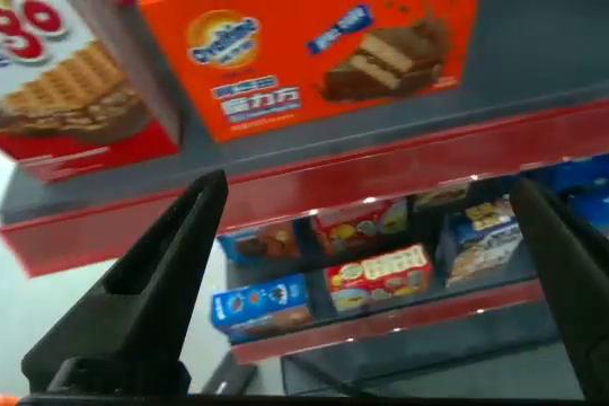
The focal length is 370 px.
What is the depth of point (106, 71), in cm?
19.5
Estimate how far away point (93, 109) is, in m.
0.21
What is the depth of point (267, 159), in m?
0.24
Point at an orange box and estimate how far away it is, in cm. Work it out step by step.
Location: (283, 63)
Edge pixels: (174, 70), (460, 70)
Size in pixels = 460 - 174 = 286 px
Physical size ≈ 17.5 cm
Depth = focal length * physical size / size in pixels = 370 * 17.5 / 286 = 22.6 cm
